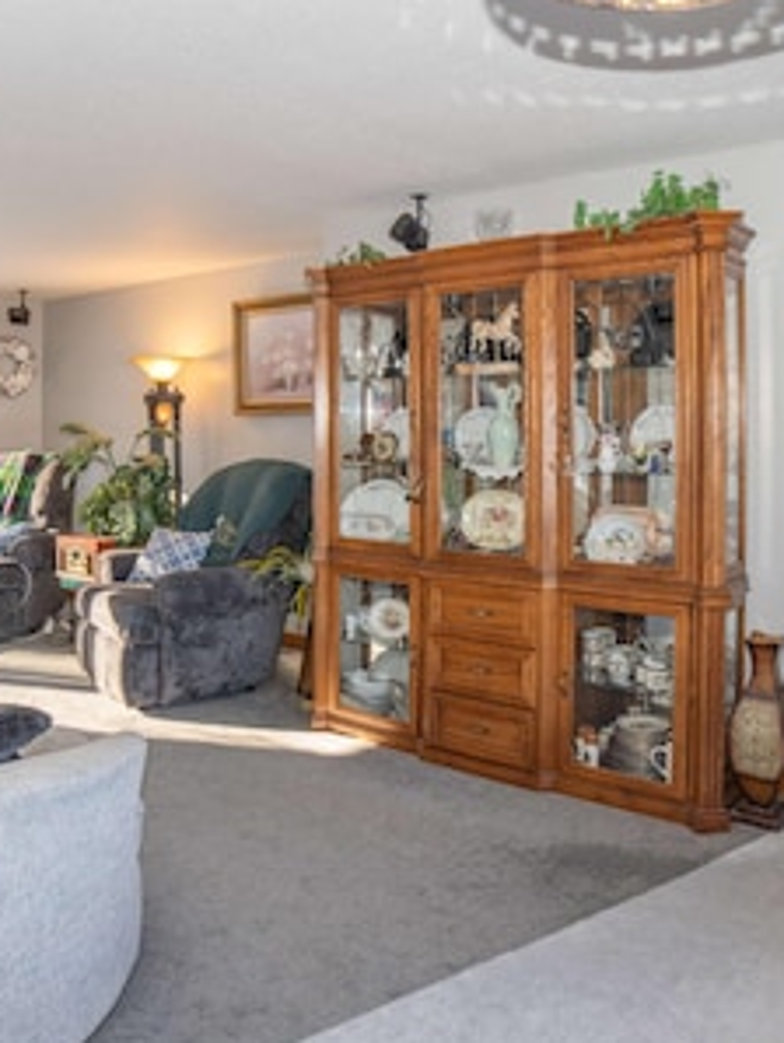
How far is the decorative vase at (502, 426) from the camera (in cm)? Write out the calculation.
Endpoints: (507, 387), (502, 477)
True size ≈ 34.1 cm
Size in pixels = sqrt((507 - 502)^2 + (477 - 387)^2) = 90 px
Focal length ≈ 980 px
Depth = focal length * true size / size in pixels = 980 * 34.1 / 90 = 371.3 cm
